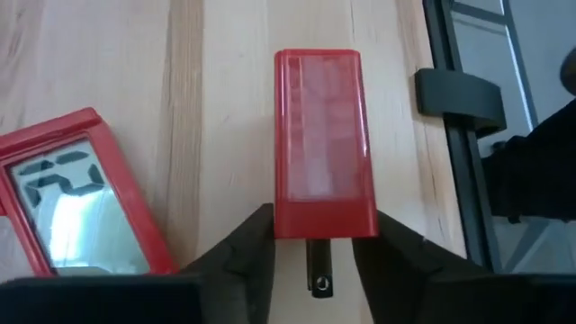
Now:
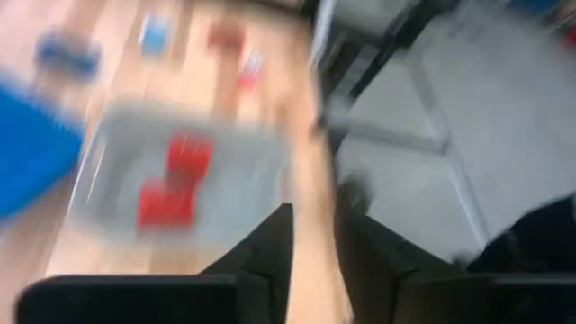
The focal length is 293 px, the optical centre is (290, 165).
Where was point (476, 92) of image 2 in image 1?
out of view
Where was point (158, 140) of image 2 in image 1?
out of view
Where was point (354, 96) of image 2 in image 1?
out of view
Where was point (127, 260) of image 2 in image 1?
out of view
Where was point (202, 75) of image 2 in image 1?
out of view
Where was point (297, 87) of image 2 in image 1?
out of view
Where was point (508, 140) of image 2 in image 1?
out of view
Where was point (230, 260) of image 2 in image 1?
on the gripper
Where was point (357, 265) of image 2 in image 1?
on the gripper
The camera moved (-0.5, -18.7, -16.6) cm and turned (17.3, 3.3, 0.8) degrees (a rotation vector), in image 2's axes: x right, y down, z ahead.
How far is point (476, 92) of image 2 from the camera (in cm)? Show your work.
Same point in image 1: out of view, so can't triangulate
Estimated depth ≈ 266.2 cm
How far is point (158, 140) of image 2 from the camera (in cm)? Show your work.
Same point in image 1: out of view, so can't triangulate
Estimated depth ≈ 35.2 cm
